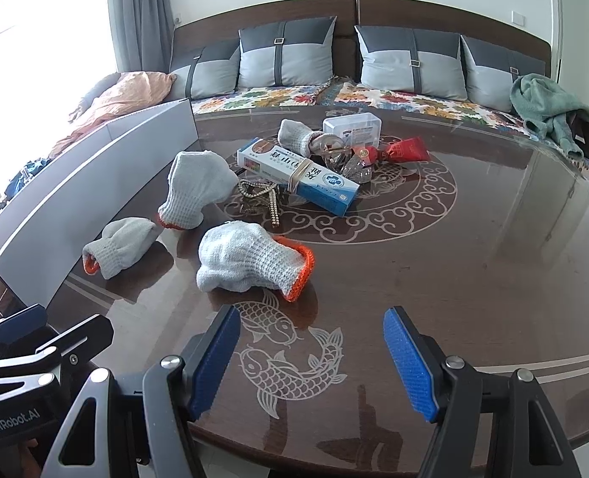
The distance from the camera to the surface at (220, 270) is 19.9 cm.
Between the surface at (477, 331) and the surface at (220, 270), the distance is 21.2 cm.
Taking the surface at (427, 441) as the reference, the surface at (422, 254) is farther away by 11.6 cm.
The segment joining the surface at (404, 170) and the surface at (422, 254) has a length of 16.7 cm.
